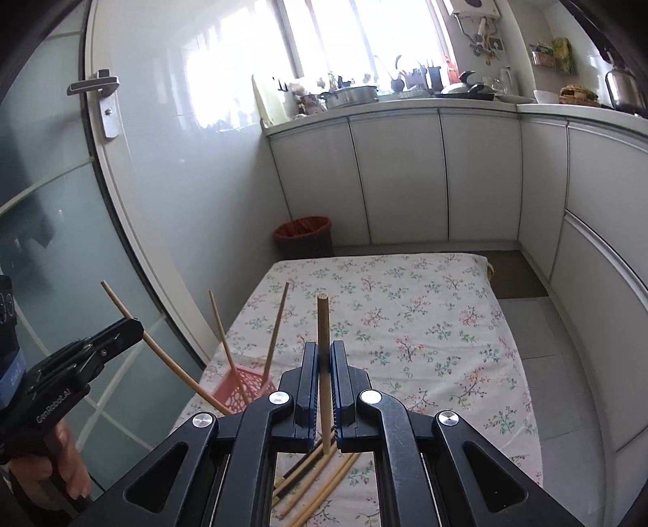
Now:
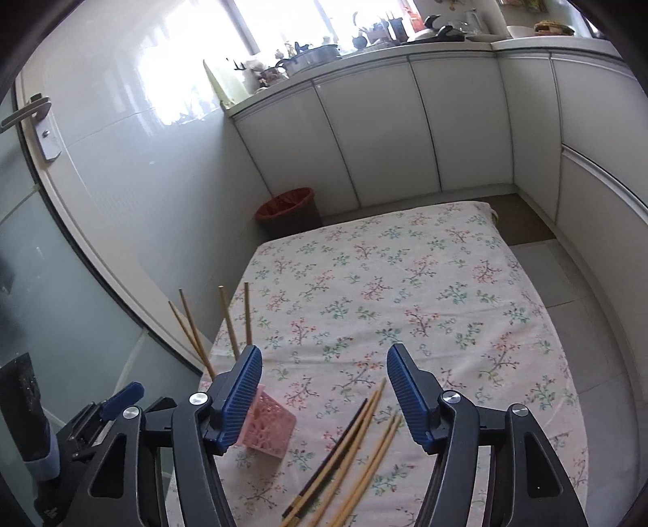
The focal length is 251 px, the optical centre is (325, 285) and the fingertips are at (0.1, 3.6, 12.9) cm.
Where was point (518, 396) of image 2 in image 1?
[482, 419]
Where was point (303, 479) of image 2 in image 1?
[288, 464]
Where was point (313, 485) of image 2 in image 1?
[296, 471]
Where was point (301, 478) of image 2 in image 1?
[287, 463]
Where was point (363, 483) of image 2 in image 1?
[341, 473]
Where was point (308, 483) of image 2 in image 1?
[292, 468]
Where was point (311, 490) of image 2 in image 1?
[294, 475]
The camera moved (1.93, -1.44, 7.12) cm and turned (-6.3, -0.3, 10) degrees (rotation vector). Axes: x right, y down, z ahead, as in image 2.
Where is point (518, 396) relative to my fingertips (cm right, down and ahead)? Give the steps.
Same point in image 1: (482, 419)
Lens distortion: too large to triangulate
Estimated depth ≈ 21.3 cm
Right of the camera ≈ 23.4 cm
Down from the camera ≈ 13.4 cm
From the fingertips = (right, down, depth) - fingertips = (23.4, 13.4, 21.3) - (0.1, 3.6, 12.9) = (23.3, 9.8, 8.4) cm
Between the fingers? no
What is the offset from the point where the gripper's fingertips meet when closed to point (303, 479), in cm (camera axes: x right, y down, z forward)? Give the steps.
Same point in image 1: (288, 464)
Lens distortion: too large to triangulate
Estimated depth ≈ 24.2 cm
Right of the camera ≈ -2.7 cm
Down from the camera ≈ 24.2 cm
From the fingertips = (right, down, depth) - fingertips = (-2.7, 24.2, 24.2) - (0.1, 3.6, 12.9) = (-2.8, 20.6, 11.3) cm
Between the fingers? no
